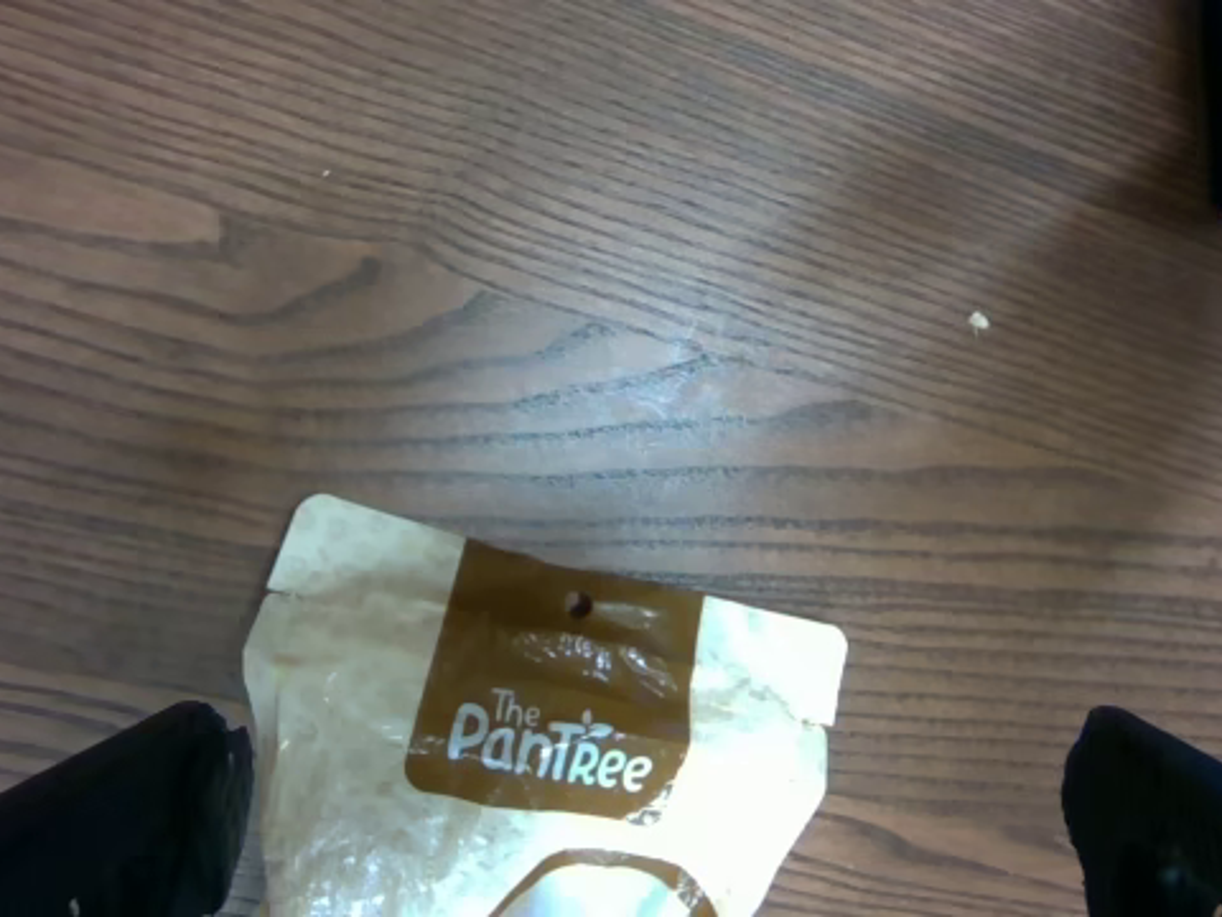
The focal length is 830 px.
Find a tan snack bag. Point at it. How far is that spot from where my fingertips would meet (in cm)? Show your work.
Where the fingertips would meet: at (621, 753), depth ≈ 9.5 cm
Tan snack bag: at (543, 724), depth ≈ 20.6 cm
Forward = object depth - fingertip depth = 20.6 - 9.5 = 11.1 cm
Right of the fingertips ≈ -2.1 cm
Down from the fingertips ≈ 3.2 cm
Distance = sqrt(forward^2 + right^2 + down^2) = sqrt(11.1^2 + (-2.1)^2 + 3.2^2) = 11.7 cm
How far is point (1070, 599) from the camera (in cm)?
27.0
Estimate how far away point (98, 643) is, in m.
0.209
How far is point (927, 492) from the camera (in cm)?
25.7
